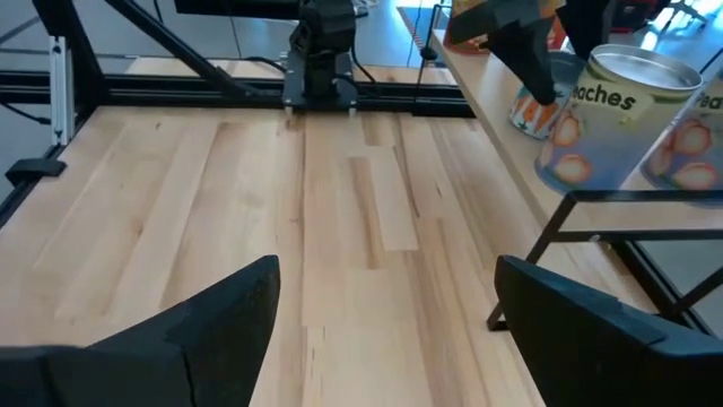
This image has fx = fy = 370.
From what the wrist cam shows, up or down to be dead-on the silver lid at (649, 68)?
up

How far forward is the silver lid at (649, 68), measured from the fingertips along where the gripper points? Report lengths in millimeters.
176

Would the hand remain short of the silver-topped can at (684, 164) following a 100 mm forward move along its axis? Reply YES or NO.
YES

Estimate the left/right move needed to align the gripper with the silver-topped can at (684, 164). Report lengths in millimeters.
right 247

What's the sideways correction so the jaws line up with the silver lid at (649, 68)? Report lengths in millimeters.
right 190

